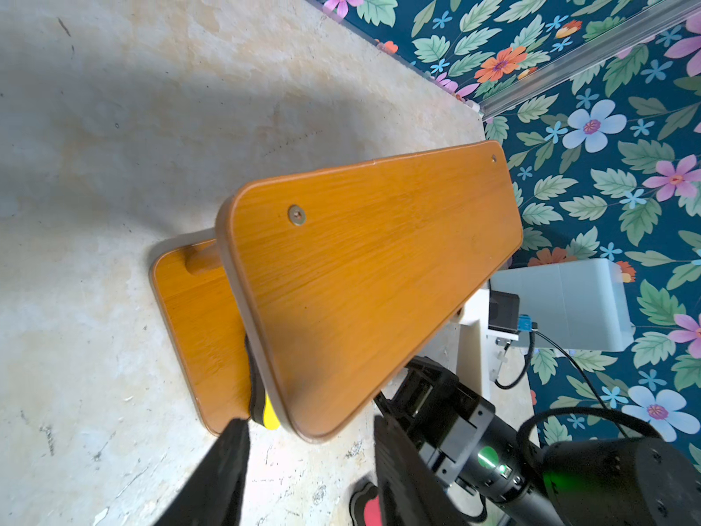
Of the two, point (265, 378) and point (454, 448), the farther is point (454, 448).
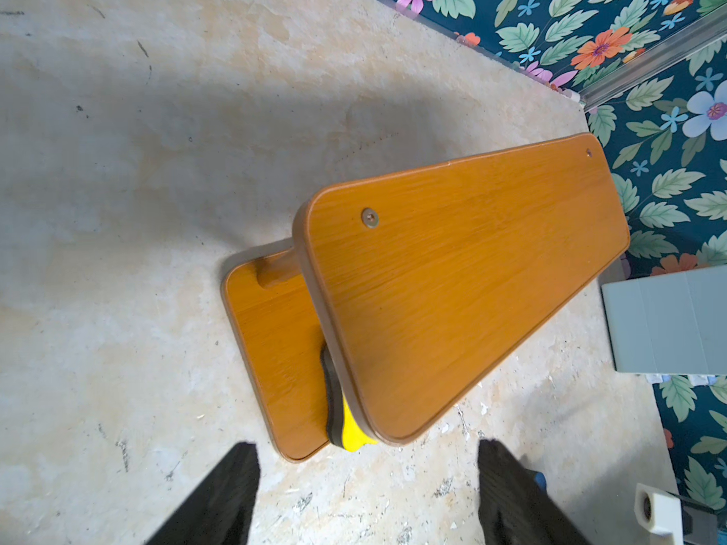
Of the two, point (361, 245) and point (702, 233), the farther is point (702, 233).
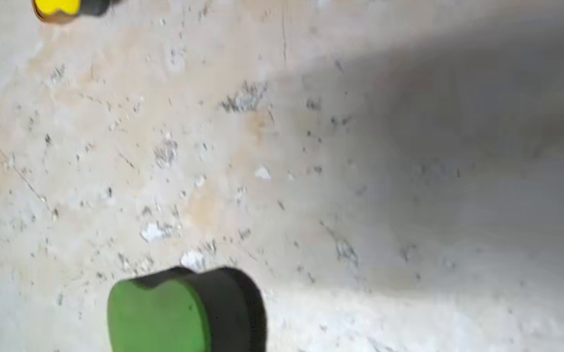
Of the two, point (126, 73) and point (456, 79), the farther is point (126, 73).
